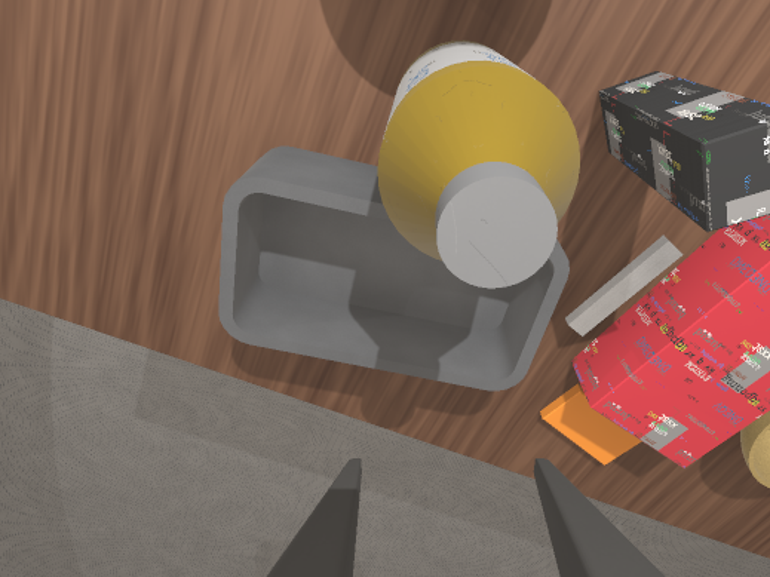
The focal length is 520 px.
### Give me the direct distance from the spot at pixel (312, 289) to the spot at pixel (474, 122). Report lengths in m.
0.20

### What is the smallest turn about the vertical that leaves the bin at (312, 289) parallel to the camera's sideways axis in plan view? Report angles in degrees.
11

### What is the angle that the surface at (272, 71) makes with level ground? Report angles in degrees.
0

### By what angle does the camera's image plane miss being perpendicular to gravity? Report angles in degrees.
29

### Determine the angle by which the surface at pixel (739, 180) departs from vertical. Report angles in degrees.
90

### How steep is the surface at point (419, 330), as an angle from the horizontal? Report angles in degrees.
90

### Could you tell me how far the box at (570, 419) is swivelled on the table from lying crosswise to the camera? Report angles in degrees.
40

